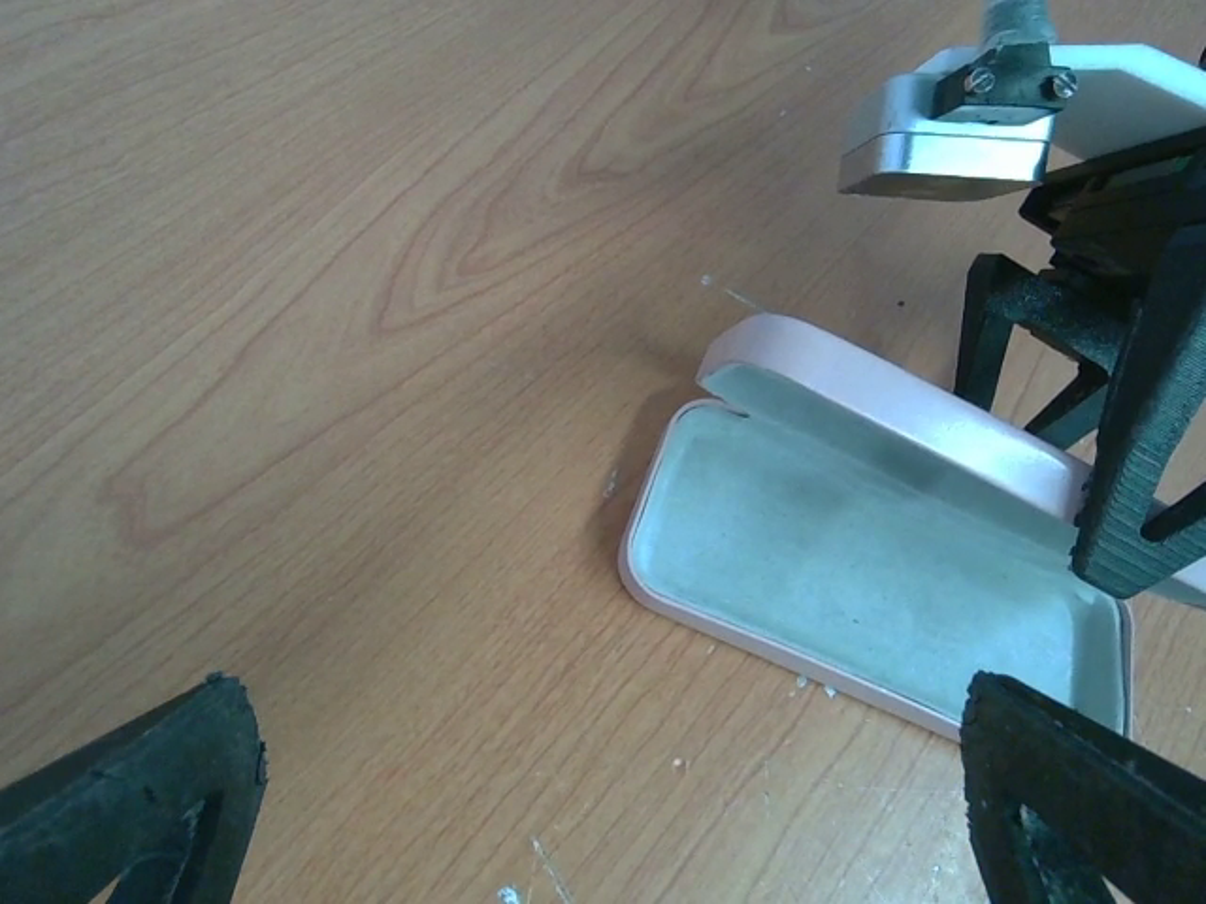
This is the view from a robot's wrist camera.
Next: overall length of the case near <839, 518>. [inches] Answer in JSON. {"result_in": 6.7}
